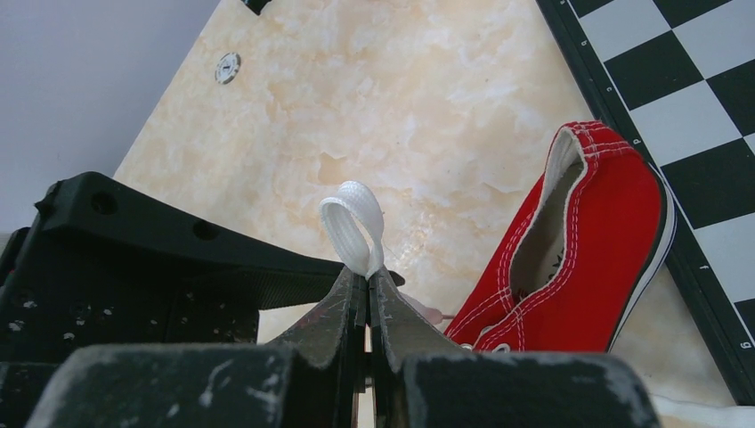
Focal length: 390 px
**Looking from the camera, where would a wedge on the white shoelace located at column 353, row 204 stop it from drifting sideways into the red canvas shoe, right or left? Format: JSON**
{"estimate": "right"}

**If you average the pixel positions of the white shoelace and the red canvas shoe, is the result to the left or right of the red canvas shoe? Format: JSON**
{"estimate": "left"}

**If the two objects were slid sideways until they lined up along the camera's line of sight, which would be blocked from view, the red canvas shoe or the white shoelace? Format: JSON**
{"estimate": "the red canvas shoe"}

